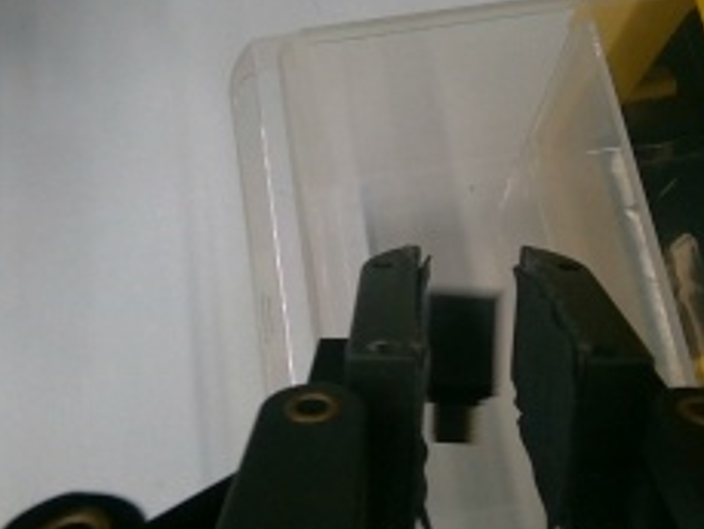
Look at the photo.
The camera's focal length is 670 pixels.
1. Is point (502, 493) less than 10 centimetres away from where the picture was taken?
no
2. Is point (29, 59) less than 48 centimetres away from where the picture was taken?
yes
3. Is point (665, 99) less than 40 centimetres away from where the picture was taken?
yes
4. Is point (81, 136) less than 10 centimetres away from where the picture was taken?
no
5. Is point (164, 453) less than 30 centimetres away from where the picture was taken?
yes
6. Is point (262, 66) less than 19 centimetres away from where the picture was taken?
yes
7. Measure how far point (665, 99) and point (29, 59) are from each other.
22.8 centimetres
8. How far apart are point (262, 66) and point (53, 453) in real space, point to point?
15.2 centimetres
